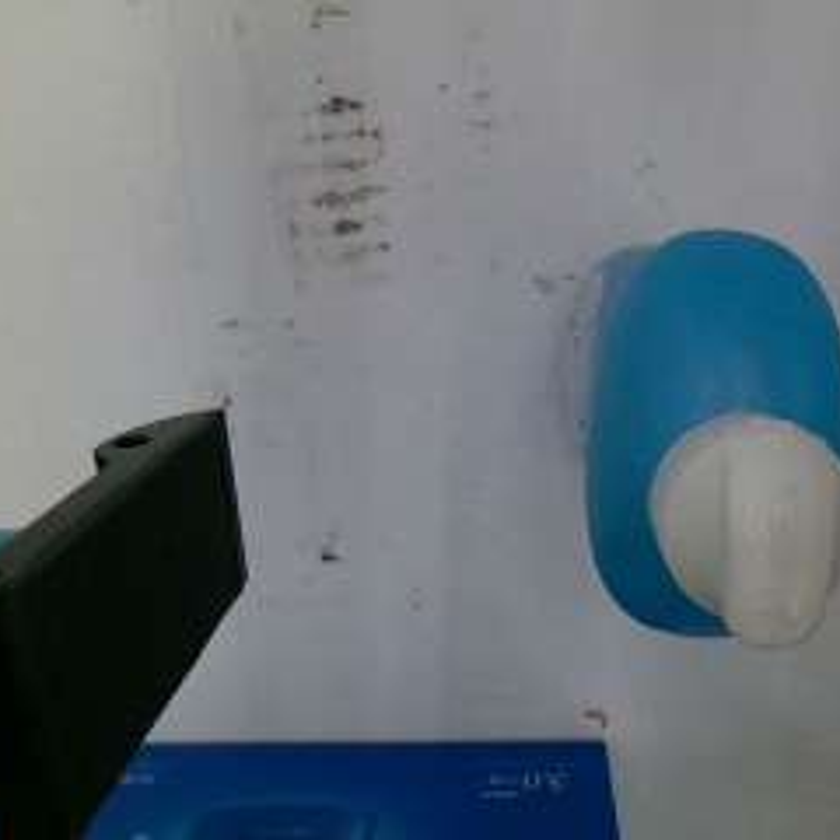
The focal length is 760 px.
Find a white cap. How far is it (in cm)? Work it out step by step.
Location: (750, 491)
Endpoints: (705, 608), (799, 428)
Size in pixels = √((799 − 705)² + (608 − 428)²) = 203 px
Real size ≈ 3.2 cm
Depth = focal length × real size / size in pixels = 760 × 3.2 / 203 = 12.0 cm
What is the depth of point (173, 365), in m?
0.306
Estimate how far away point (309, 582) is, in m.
0.322
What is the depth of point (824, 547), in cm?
11.4
